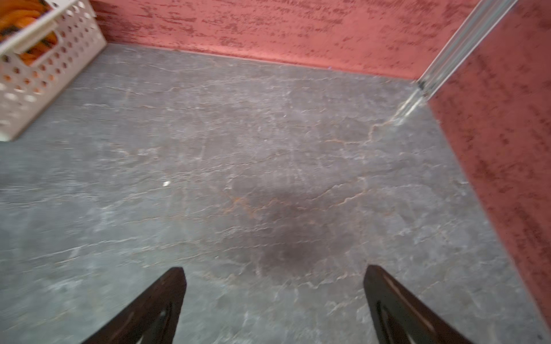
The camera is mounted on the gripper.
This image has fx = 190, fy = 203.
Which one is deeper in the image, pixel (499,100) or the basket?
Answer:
pixel (499,100)
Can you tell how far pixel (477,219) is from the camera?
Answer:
27.4 cm
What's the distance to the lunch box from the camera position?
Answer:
not found
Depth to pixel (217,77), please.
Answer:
37.0 cm
